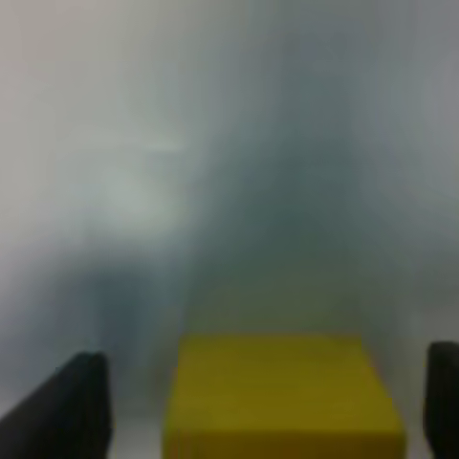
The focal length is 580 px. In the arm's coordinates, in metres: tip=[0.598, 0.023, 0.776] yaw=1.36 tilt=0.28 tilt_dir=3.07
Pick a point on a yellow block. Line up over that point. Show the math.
Yellow block: pixel (282, 397)
Where the gripper would land: (253, 375)
Error right in the image ~ 0.005 m
Error up in the image ~ 0.002 m
Image right, in the arm's axes = (cos(yaw), sin(yaw)) = (cos(1.36), sin(1.36)) = (0.209, 0.978)
Image up, in the arm's axes = (-sin(yaw), cos(yaw)) = (-0.978, 0.209)
Move = error right * image right + error up * image up = 0.005 * (0.209, 0.978) + 0.002 * (-0.978, 0.209) = (-0.001, 0.005) m
Target = tip + move = (0.598, 0.023) + (-0.001, 0.005) = (0.597, 0.028) m
Length of the move = sqrt((-0.001)**2 + 0.005**2) = 0.005 m
Lined up already (within 0.02 m)? 0.005 < 0.02, so yes
